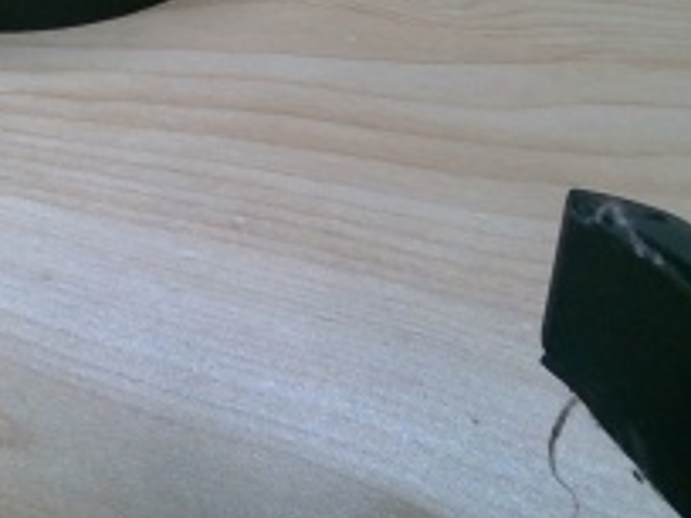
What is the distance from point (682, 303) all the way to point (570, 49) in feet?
0.447

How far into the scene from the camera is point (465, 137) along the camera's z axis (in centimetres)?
18.0

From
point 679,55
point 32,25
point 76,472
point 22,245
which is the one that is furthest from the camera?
point 679,55

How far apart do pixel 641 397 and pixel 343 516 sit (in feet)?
0.187

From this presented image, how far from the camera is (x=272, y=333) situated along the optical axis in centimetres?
14.3

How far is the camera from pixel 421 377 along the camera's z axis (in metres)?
0.143

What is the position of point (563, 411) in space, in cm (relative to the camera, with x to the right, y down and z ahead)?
(3.8, 2.7, 14.4)

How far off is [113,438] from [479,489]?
2.48 inches

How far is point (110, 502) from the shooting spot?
121 millimetres

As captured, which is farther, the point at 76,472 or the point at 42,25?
the point at 42,25

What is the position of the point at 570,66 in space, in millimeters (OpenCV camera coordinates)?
(56, -50, 199)

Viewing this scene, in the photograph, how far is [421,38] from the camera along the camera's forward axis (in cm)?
19.8

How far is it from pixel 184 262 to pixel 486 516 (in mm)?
71

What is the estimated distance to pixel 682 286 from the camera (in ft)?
0.269

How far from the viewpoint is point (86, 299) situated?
14.0cm

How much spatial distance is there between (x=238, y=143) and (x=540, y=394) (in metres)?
0.082

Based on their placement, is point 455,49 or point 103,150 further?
point 455,49

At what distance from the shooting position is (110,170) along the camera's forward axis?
0.522 ft

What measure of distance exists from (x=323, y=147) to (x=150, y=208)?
4.3cm

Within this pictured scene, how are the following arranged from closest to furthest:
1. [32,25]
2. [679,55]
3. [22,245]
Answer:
[22,245]
[32,25]
[679,55]

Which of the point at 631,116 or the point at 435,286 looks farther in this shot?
the point at 631,116

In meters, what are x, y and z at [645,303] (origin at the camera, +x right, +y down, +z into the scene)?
(0.031, 0.004, 0.087)

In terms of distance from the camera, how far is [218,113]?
173 millimetres
